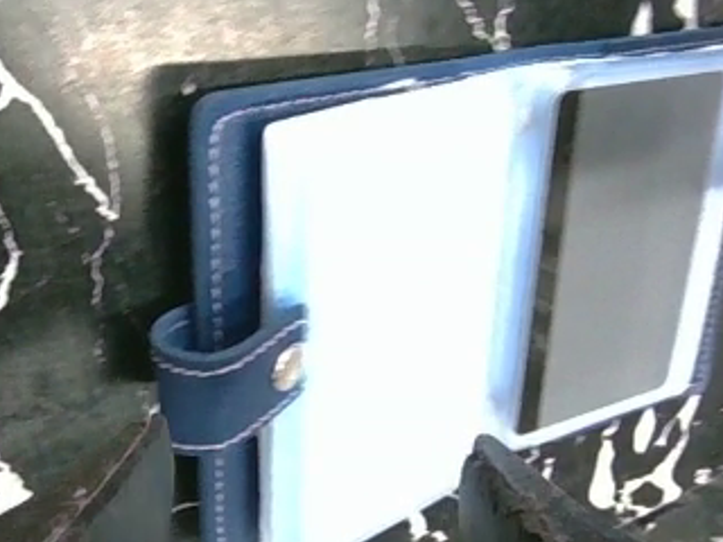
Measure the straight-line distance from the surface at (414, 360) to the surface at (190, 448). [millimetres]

56

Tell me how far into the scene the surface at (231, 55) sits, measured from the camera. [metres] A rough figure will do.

0.18

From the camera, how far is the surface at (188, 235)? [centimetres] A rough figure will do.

18

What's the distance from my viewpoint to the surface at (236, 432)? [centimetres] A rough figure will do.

18

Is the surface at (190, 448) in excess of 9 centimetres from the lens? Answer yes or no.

Yes.

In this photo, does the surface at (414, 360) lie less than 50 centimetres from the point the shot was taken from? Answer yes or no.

Yes.

